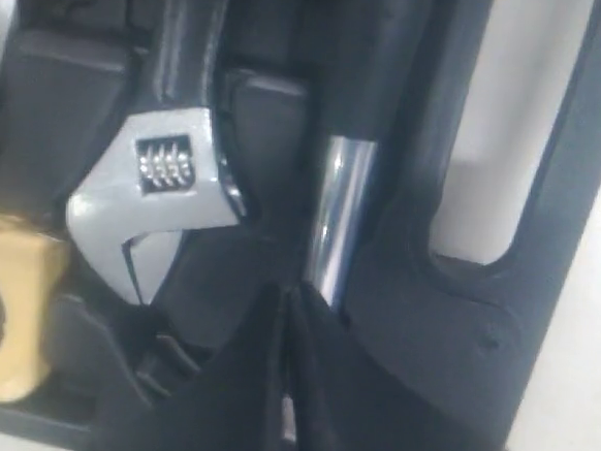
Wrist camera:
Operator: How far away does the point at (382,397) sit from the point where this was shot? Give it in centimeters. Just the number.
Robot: 7.1
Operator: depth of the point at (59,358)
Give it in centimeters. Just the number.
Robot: 16.2
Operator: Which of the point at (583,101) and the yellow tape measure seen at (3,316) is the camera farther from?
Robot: yellow tape measure seen at (3,316)
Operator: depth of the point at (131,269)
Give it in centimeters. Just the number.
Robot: 15.0
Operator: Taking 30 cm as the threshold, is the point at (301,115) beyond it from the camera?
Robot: no
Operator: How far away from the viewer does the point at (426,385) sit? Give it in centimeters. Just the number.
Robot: 14.6
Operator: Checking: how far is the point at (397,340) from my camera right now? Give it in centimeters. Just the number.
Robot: 14.3
